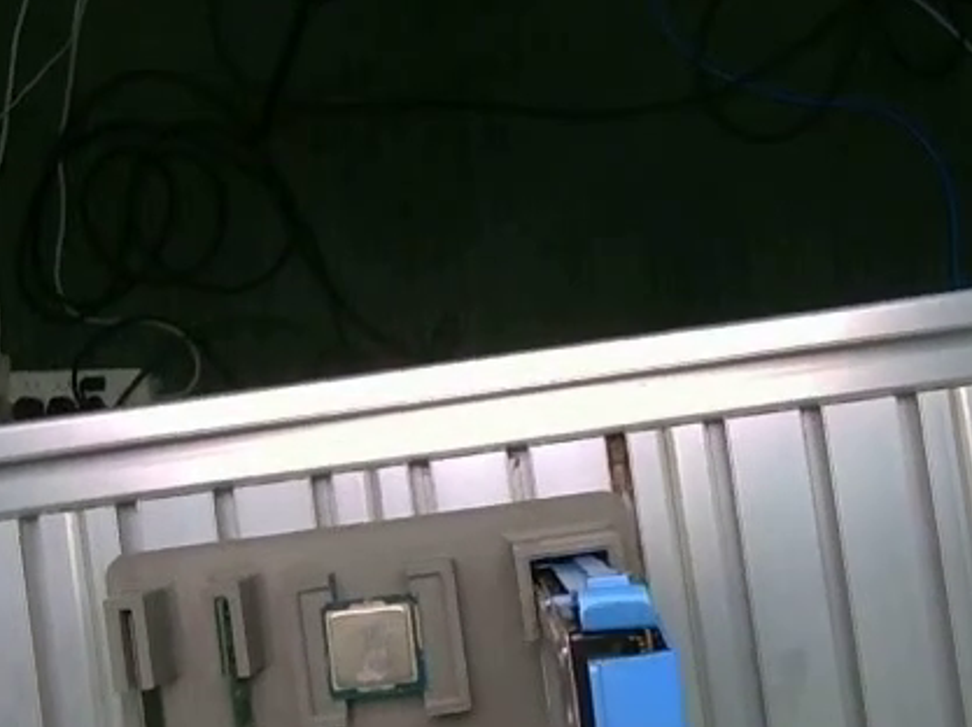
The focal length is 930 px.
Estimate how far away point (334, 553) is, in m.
0.360
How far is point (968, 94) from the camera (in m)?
1.216
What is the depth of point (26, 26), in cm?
122.9
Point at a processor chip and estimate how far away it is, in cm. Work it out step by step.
Location: (369, 634)
Edge pixels: (326, 652), (417, 643)
Size in pixels = sqrt((417 - 326)^2 + (652 - 643)^2) = 91 px
Physical size: about 3.4 cm
Distance = focal length * physical size / size in pixels = 930 * 3.4 / 91 = 34.7 cm
